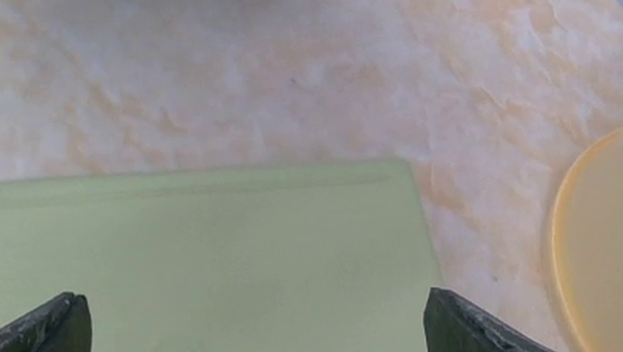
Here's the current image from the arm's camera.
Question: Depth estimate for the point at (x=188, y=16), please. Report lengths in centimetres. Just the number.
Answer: 46.9

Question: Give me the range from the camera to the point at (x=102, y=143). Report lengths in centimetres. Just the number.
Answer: 40.8

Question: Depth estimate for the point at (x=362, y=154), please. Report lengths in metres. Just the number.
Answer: 0.449

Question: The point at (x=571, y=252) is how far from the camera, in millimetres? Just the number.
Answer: 422

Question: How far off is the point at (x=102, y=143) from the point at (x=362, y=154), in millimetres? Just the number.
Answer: 169

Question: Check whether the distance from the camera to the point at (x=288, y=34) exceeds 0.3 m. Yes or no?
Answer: yes

